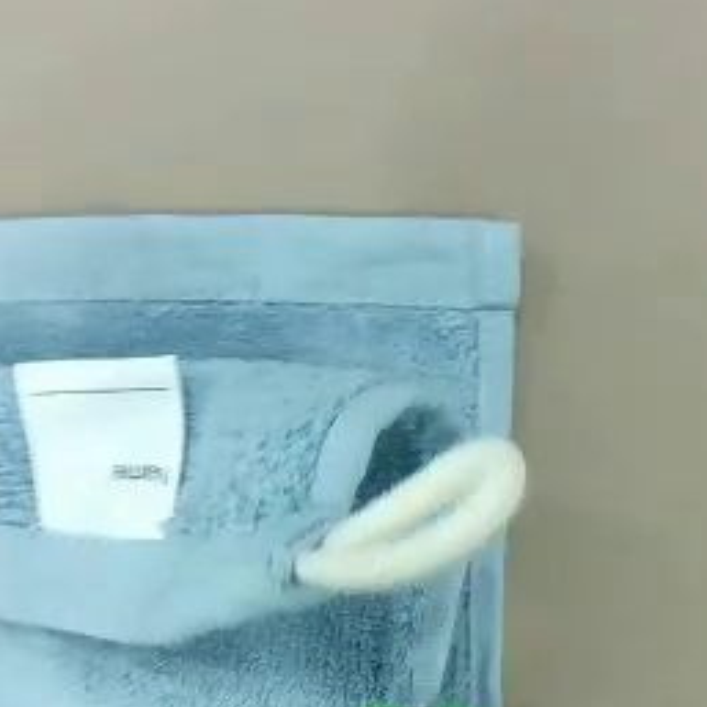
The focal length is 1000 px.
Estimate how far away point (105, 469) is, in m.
0.197
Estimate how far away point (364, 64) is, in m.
0.197
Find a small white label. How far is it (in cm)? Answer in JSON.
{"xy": [103, 419], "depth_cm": 19.6}
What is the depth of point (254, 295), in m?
0.199
